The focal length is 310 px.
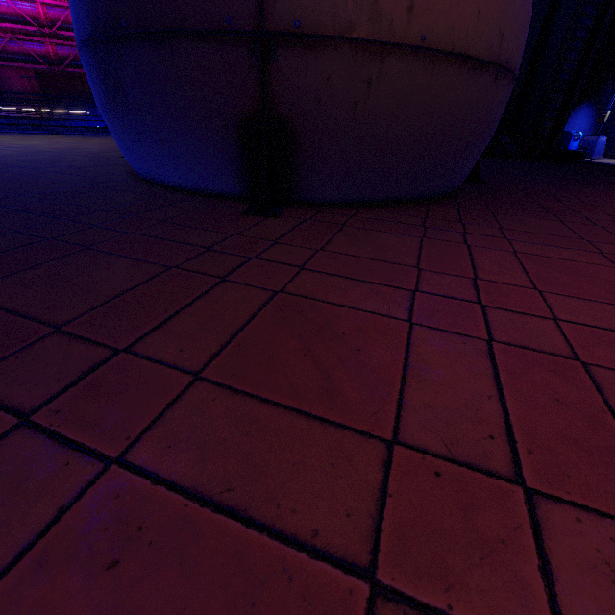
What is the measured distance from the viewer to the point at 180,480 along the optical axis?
3.29 ft

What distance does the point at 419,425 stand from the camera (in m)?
1.24

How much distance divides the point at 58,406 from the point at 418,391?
59.2 inches

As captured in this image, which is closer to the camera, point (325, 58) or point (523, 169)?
point (325, 58)

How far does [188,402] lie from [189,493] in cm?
38

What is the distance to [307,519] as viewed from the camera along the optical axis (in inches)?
36.5

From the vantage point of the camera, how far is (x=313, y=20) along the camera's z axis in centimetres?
302

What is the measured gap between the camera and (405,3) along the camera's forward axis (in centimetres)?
307

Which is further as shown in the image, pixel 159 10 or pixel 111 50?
pixel 111 50

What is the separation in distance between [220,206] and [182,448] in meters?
3.46

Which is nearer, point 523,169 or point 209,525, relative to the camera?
point 209,525

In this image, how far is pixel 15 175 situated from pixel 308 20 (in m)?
5.10

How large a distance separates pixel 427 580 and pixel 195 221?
134 inches

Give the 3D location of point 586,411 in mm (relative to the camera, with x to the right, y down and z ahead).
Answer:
(1222, 456, 1346)

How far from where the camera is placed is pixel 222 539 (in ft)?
2.86

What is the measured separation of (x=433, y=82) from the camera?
3562 mm

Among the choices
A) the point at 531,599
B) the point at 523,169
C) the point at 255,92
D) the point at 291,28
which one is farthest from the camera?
the point at 523,169

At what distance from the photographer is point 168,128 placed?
390 cm

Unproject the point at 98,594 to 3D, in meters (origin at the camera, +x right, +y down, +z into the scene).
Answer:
(-0.52, 0.71, 0.76)

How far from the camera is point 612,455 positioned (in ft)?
3.83

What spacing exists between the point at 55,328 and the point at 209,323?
0.80 meters

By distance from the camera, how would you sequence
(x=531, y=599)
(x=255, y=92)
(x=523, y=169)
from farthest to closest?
(x=523, y=169) > (x=255, y=92) > (x=531, y=599)

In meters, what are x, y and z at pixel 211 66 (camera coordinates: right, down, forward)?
(-1.03, -2.59, 3.31)
